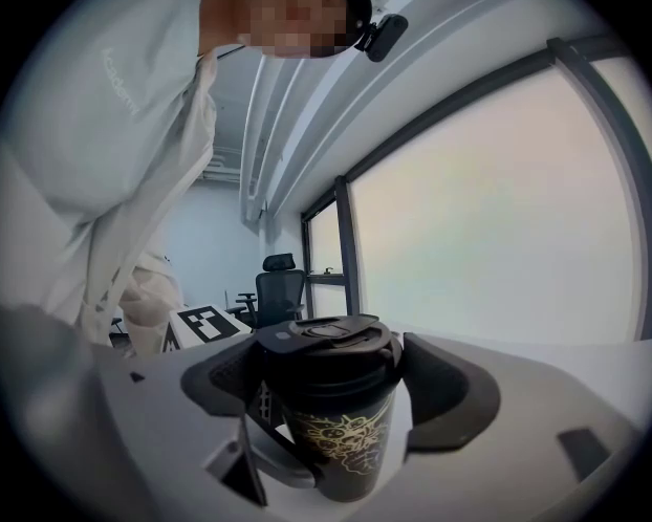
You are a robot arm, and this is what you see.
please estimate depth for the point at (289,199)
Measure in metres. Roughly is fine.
1.71

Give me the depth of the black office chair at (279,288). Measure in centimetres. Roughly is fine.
139

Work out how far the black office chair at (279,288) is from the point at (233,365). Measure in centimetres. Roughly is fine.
139

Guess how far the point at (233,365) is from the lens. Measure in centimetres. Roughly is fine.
7

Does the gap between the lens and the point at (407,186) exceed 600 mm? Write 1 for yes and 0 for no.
1

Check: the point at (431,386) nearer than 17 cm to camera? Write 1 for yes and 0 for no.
1

